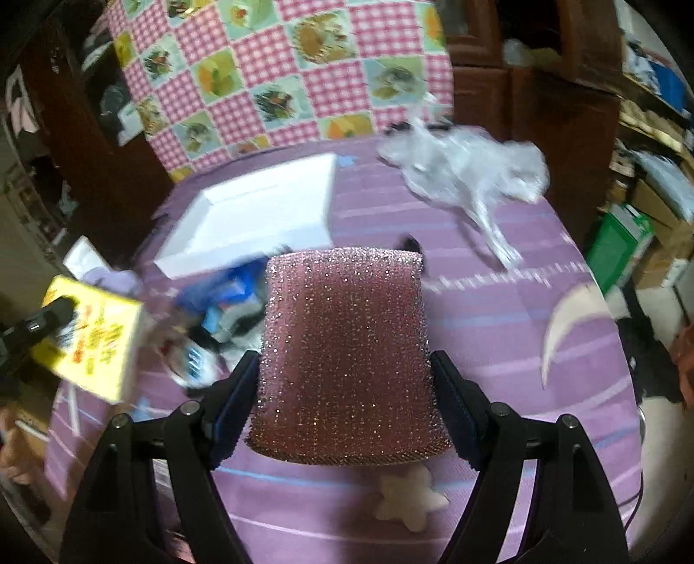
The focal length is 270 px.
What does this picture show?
A gripper holds a pink glittery sponge-like pad above a cluttered table with a purple striped cover, in a room with dark wooden furniture and a checked, patterned cloth.
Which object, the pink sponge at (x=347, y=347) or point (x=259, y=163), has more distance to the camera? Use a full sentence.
Of the pink sponge at (x=347, y=347) and point (x=259, y=163), the more remote from the camera is point (x=259, y=163).
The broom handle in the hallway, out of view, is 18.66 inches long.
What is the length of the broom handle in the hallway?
18.66 inches
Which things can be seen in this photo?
There is a glittery pink pad, black gripper fingers, a white open box, a crumpled clear plastic bag, a yellow package, a green box, a patterned cloth and a purple striped table cover.
